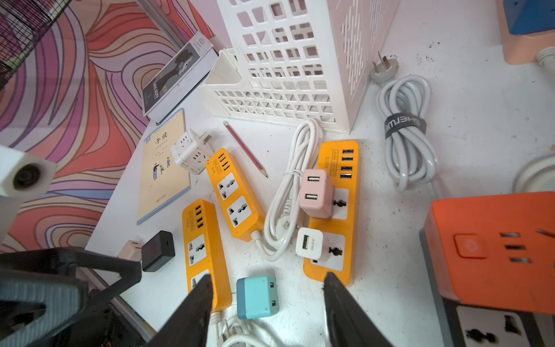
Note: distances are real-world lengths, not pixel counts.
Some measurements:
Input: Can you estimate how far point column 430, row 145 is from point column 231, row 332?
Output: 30.2 cm
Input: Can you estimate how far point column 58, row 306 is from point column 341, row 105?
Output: 29.7 cm
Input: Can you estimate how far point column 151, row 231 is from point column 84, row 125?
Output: 38.7 cm
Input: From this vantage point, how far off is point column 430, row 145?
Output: 19.5 cm
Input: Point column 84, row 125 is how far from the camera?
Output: 54.2 cm
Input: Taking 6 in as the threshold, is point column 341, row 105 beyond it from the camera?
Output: Yes
